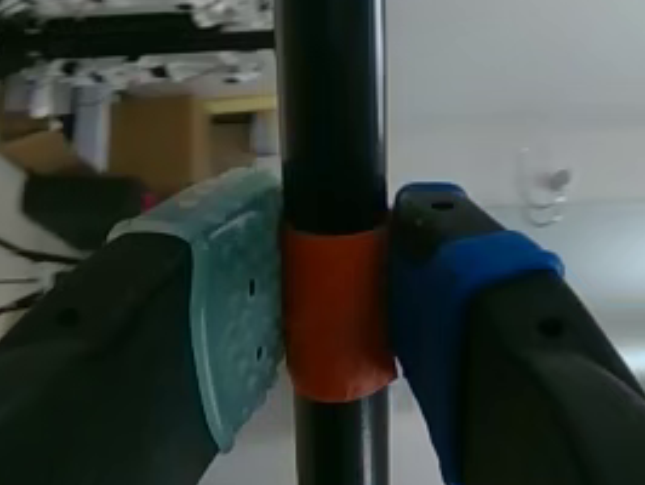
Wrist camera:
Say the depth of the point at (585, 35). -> From the viewpoint of this photo, the point at (585, 35) is 2.065 m away.
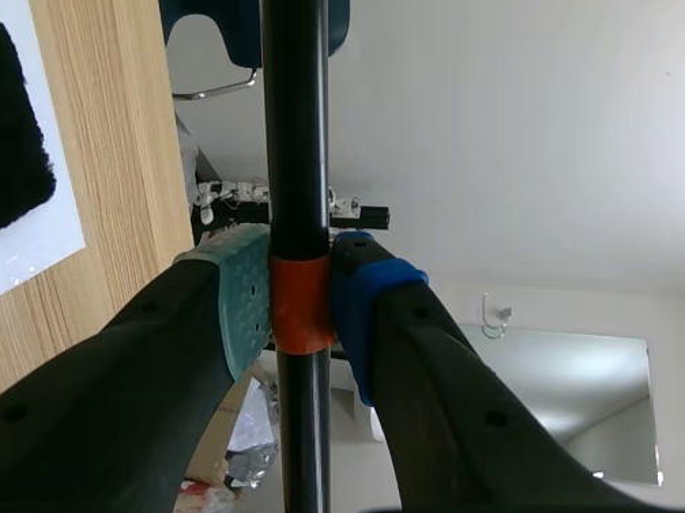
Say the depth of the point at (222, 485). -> From the viewpoint of this photo, the point at (222, 485) is 1.968 m away.
